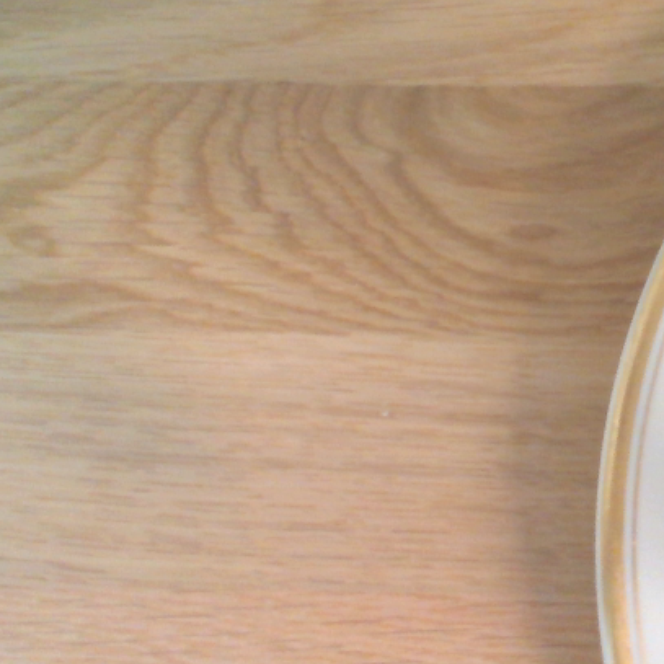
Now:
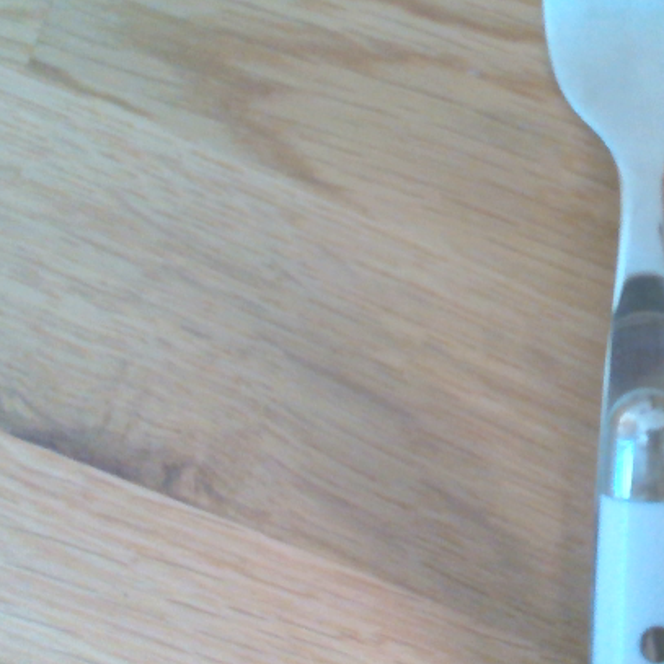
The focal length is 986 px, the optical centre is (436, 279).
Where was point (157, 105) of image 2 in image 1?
out of view
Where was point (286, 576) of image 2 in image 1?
out of view
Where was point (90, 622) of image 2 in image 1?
out of view
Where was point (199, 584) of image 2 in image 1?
out of view
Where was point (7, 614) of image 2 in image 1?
out of view
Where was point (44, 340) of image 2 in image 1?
out of view
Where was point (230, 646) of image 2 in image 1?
out of view
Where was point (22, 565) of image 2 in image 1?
out of view
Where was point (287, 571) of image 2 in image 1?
out of view
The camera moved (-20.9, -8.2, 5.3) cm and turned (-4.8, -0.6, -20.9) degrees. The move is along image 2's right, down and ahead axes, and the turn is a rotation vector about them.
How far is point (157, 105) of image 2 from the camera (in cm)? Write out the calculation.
Same point in image 1: out of view, so can't triangulate
Depth by eye ≈ 14.5 cm
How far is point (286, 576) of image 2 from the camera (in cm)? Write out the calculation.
Same point in image 1: out of view, so can't triangulate
Depth by eye ≈ 14.5 cm
